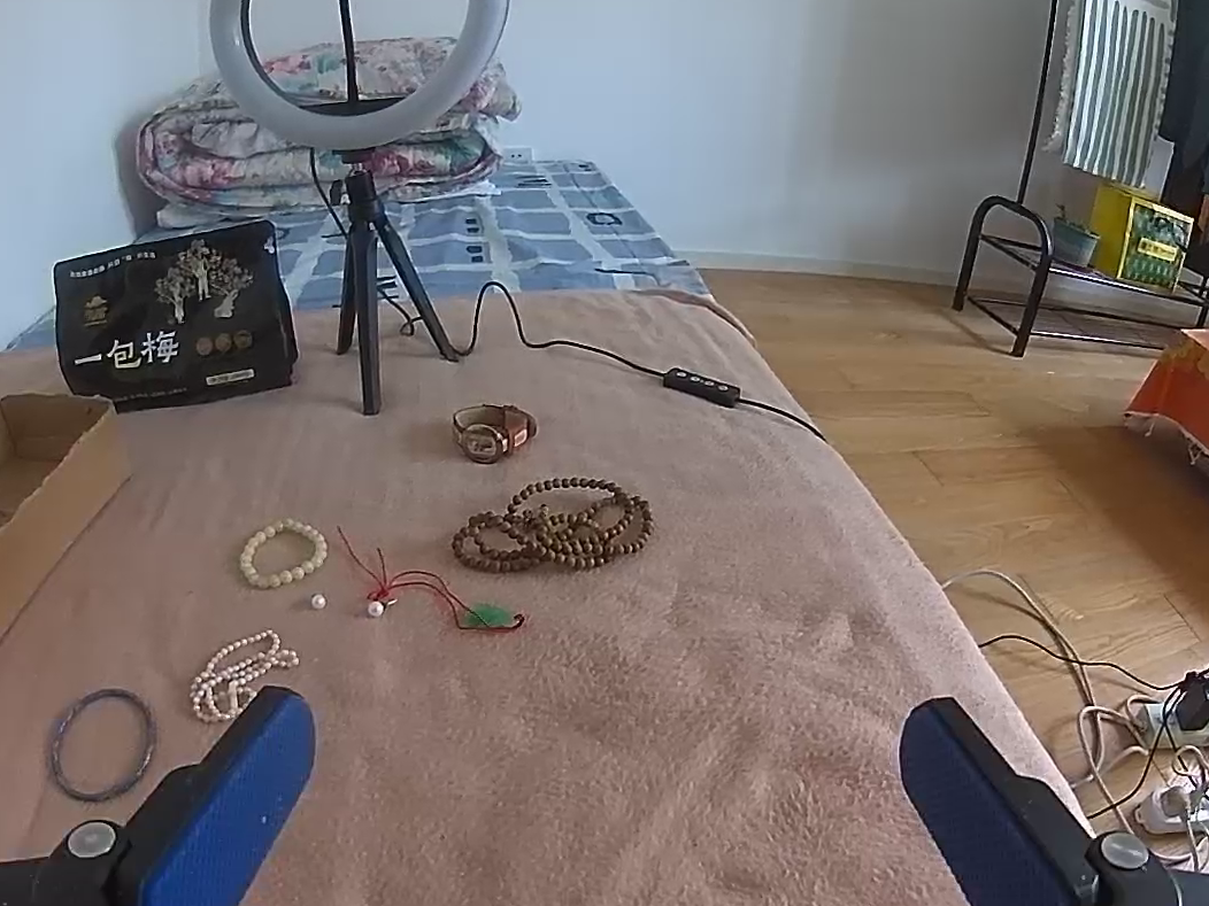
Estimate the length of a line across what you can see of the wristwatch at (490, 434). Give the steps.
Physical span ≈ 6.1 cm
Endpoints: (455, 434), (534, 434)
Span in the image = 534 - 455 = 79 px
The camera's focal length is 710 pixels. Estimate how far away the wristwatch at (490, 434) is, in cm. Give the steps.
Distance = focal length * physical span / span in the image = 710 * 6.1 / 79 = 54.8 cm
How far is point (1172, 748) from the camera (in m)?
0.622
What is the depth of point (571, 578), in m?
0.425
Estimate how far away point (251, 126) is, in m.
1.083
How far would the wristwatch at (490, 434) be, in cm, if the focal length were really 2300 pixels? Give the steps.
Distance = focal length * physical span / span in the image = 2300 * 6.1 / 79 = 177.6 cm
